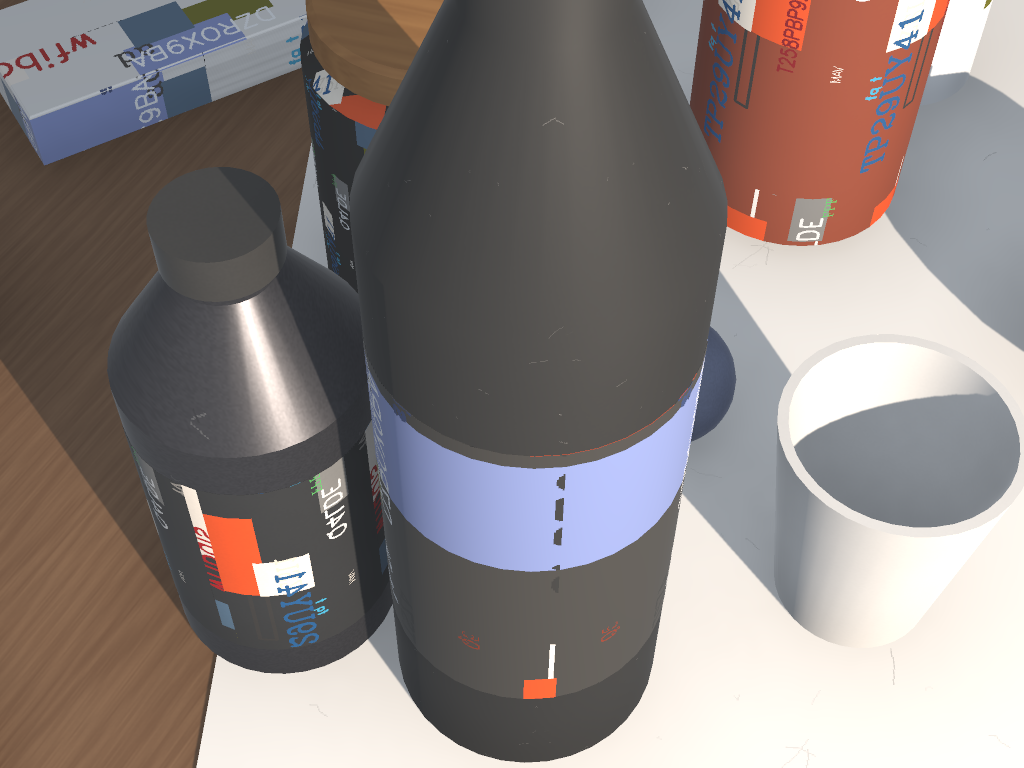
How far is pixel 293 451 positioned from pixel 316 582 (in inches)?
2.39

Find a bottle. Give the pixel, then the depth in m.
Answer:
(253, 429), 0.357 m

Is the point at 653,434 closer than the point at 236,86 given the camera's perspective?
Yes

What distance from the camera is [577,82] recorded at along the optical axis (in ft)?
0.849

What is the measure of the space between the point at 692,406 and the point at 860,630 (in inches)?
5.47

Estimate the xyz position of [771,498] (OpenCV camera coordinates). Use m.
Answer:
(0.083, 0.037, 0.484)

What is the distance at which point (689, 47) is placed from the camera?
62.0cm

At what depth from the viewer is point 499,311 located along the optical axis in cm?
28.0

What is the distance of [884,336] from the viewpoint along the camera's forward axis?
0.425 m

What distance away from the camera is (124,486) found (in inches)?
19.17

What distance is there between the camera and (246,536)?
0.386 meters

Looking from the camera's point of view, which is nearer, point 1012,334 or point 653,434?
point 653,434

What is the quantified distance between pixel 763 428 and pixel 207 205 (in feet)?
0.743

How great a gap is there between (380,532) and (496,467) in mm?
116

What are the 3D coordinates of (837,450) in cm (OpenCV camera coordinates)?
(9.7, 2.0, 45.3)

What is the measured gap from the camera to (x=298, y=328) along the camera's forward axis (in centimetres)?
35.6

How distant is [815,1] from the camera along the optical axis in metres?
0.461

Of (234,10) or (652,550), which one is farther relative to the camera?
(234,10)
